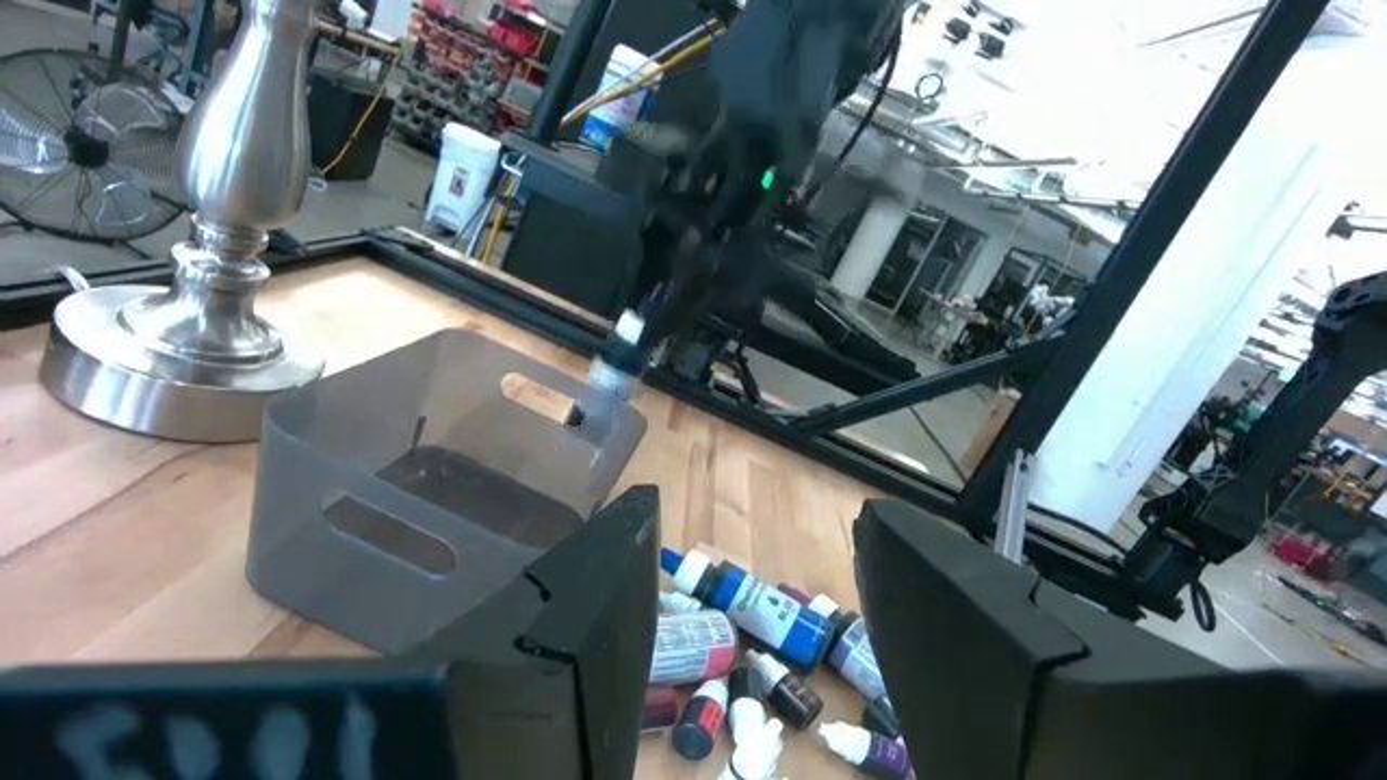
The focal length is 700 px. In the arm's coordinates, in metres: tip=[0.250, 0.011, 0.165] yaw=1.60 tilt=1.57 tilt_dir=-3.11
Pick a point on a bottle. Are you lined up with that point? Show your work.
Bottle: at (763, 609)
Where the gripper would land if lowered straight down: below the picture
Error right in the picture ≈ 0.104 m
Error up in the picture ≈ 0.240 m
Picture right, in the arm's axes = (cos(yaw), sin(yaw)) = (cos(1.60), sin(1.60)) = (-0.029, 1.000)
Picture up, in the arm's axes = (-sin(yaw), cos(yaw)) = (-1.000, -0.029)
Move = error right × picture right + error up × picture up = 0.104 × (-0.029, 1.000) + 0.240 × (-1.000, -0.029) = (-0.243, 0.097) m
Target = tip + move = (0.250, 0.011) + (-0.243, 0.097) = (0.007, 0.108) m
Distance to move = √((-0.243)² + 0.097²) = 0.262 m
Lined up (within 0.02 m)? 0.262 ≥ 0.02, so no
